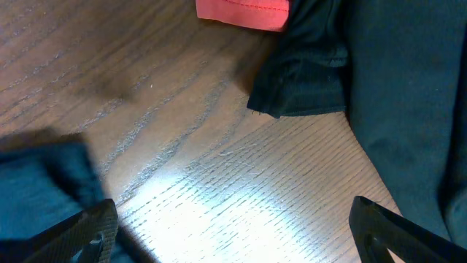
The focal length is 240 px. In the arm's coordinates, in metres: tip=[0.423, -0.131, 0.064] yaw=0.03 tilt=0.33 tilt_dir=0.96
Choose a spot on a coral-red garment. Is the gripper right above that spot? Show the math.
Coral-red garment: pixel (261, 14)
Going straight down, the gripper lands at: (210, 162)
Gap right in the picture ≈ 0.030 m
Gap up in the picture ≈ 0.095 m
Picture right, in the arm's axes = (cos(yaw), sin(yaw)) = (cos(0.03), sin(0.03)) = (1.000, 0.030)
Picture up, in the arm's axes = (-sin(yaw), cos(yaw)) = (-0.030, 1.000)
Move = gap right × picture right + gap up × picture up = 0.030 × (1.000, 0.030) + 0.095 × (-0.030, 1.000) = (0.027, 0.096) m
Goal = tip + move = (0.423, -0.131) + (0.027, 0.096) = (0.450, -0.035) m
Distance to move = √(0.027² + 0.096²) = 0.100 m
Lined up (within 0.02 m)? 0.100 ≥ 0.02, so no
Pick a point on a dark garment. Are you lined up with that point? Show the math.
Dark garment: pixel (404, 33)
Going straight down, the gripper lands at: (210, 162)
Gap right in the picture ≈ 0.117 m
Gap up in the picture ≈ 0.086 m
Picture right, in the arm's axes = (cos(yaw), sin(yaw)) = (cos(0.03), sin(0.03)) = (1.000, 0.030)
Picture up, in the arm's axes = (-sin(yaw), cos(yaw)) = (-0.030, 1.000)
Move = gap right × picture right + gap up × picture up = 0.117 × (1.000, 0.030) + 0.086 × (-0.030, 1.000) = (0.114, 0.090) m
Goal = tip + move = (0.423, -0.131) + (0.114, 0.090) = (0.537, -0.041) m
Distance to move = √(0.114² + 0.090²) = 0.145 m
Lined up (within 0.02 m)? 0.145 ≥ 0.02, so no
